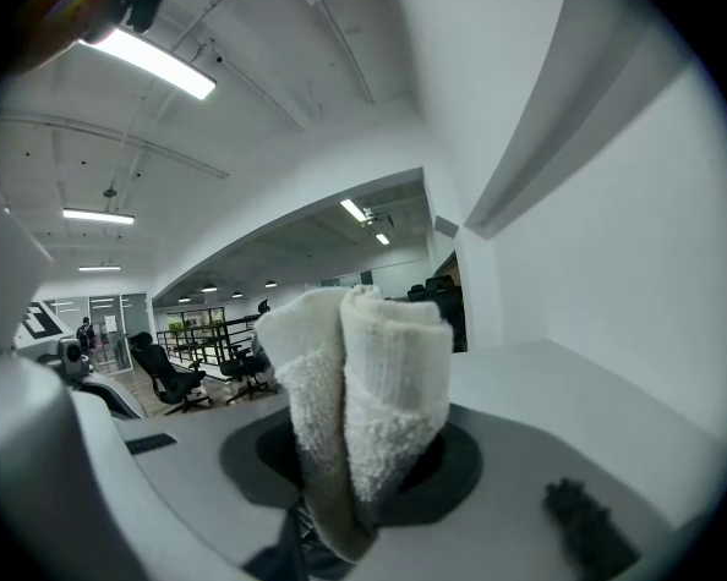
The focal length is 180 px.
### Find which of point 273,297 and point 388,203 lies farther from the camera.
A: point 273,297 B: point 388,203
A

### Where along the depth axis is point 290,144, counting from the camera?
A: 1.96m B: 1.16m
A

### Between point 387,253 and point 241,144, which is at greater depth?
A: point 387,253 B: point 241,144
A

